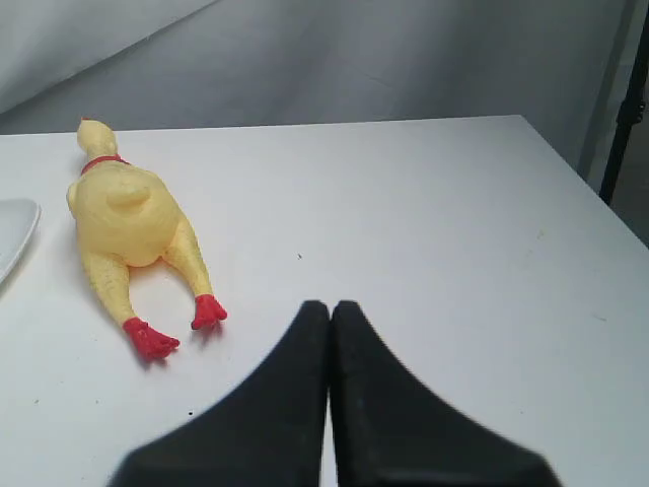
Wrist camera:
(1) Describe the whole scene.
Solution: A yellow rubber chicken with red feet lies on the left side of a white tabletop, near a white object that is partly cut off at the left edge. Dark gripper fingers reach in from the bottom, and the rest of the table is mostly empty. Behind it are a plain grey background and a dark pole at the right.
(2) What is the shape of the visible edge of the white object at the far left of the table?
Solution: Curved, like a rounded rim
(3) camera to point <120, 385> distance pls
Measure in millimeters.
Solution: 326
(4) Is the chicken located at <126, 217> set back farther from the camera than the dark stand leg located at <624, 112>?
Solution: No
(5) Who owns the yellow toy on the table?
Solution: Can't tell from the photo
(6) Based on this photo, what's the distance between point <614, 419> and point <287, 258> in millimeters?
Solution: 259
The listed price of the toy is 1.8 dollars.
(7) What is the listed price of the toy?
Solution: The listed price of the toy is 1.8 dollars.
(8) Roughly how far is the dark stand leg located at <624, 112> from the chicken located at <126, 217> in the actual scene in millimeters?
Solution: 780
